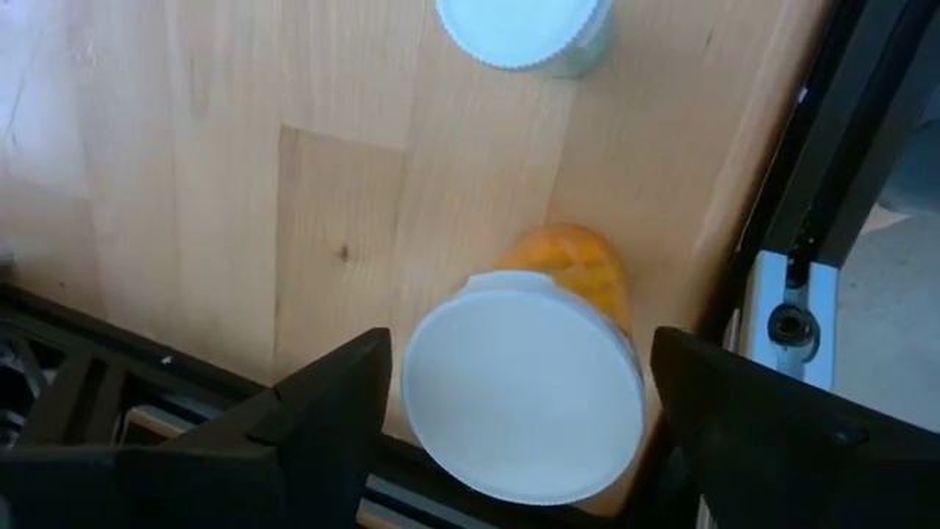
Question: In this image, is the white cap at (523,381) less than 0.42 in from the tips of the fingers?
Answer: No

